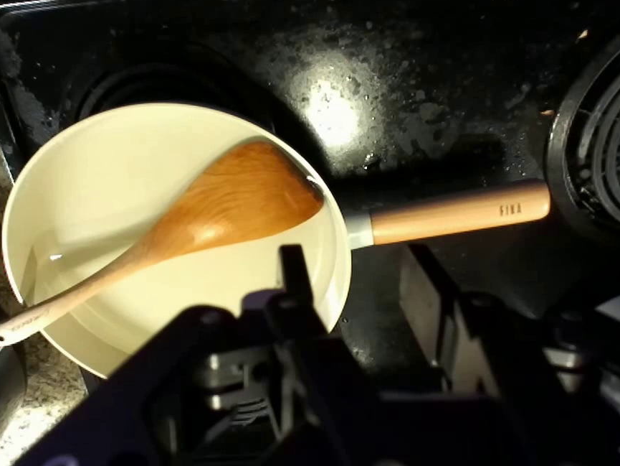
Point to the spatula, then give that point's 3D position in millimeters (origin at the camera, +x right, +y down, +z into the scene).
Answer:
(182, 231), at (-109, -1, 439)

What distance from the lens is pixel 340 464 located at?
0.07 m

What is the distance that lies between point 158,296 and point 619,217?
0.43 metres

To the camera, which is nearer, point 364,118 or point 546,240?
point 364,118

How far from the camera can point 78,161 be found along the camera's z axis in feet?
1.34

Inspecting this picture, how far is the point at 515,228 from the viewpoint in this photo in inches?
20.18

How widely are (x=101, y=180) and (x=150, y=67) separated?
0.338ft

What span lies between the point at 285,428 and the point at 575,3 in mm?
425

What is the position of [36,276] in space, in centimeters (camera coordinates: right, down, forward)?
(-24.5, 3.9, 45.2)

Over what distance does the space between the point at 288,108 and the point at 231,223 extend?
0.11 m

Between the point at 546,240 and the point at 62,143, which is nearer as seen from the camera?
the point at 62,143

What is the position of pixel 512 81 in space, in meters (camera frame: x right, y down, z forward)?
(0.162, -0.122, 0.441)

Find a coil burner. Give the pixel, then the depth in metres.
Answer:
(612, 152), 0.460 metres

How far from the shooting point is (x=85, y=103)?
417 mm

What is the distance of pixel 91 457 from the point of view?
7.8 cm

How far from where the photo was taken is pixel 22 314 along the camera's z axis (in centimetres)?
42.5

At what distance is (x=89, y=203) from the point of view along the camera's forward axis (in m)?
0.44

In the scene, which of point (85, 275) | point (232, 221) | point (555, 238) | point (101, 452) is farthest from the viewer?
point (555, 238)

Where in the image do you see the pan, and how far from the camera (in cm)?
[117, 173], 43.0 cm

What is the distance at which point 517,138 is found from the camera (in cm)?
46.5
